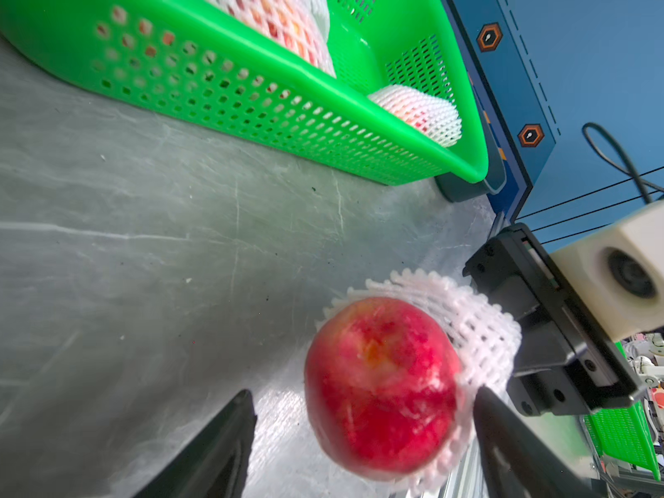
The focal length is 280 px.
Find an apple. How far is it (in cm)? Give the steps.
Location: (382, 368)
Opposite edges: (304, 379), (456, 397)
Apparent size = √((456 - 304)² + (397 - 379)²) = 153 px
Physical size ≈ 5.1 cm
Depth = focal length · physical size / apparent size = 280 · 5.1 / 153 = 9.3 cm
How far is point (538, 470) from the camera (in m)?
0.065
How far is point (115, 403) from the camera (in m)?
0.119
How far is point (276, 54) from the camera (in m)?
0.104
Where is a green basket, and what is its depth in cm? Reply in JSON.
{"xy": [174, 57], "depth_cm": 12.1}
